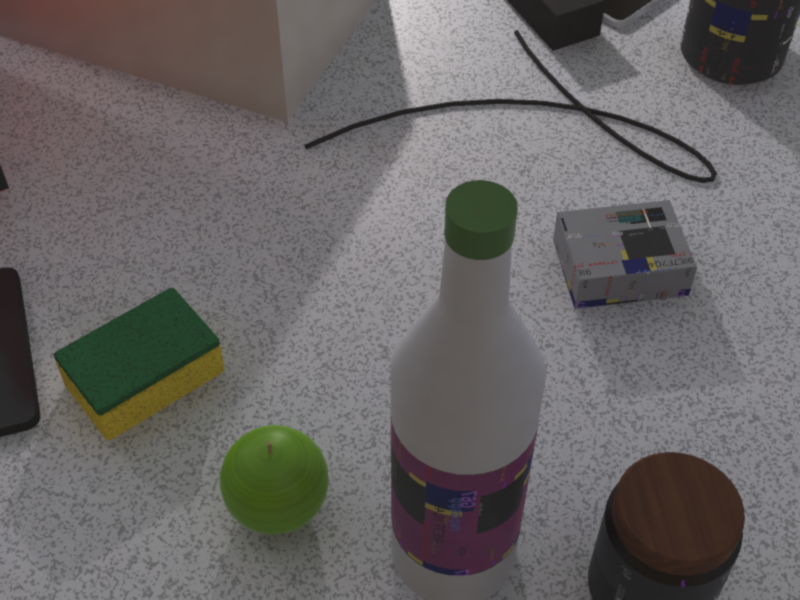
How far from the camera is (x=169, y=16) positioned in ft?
3.050

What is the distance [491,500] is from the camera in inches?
23.88

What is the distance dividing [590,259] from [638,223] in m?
0.051

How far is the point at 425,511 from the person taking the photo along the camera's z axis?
62.2 centimetres

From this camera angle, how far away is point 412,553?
26.31 inches

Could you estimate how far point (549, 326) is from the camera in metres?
0.831

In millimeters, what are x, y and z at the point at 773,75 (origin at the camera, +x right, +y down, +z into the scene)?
(313, -188, 992)

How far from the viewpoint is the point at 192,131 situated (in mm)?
957

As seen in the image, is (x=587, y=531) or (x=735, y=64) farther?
(x=735, y=64)

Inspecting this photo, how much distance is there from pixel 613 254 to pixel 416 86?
257mm

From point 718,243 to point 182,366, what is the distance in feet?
1.326

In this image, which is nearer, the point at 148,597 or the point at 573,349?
the point at 148,597

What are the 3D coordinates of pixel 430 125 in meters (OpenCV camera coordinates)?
(0.025, -0.142, 0.962)

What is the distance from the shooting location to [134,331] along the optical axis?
0.782 m

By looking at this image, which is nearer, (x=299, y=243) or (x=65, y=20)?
(x=299, y=243)

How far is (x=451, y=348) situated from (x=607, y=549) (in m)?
0.182

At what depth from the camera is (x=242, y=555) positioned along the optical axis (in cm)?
71.9
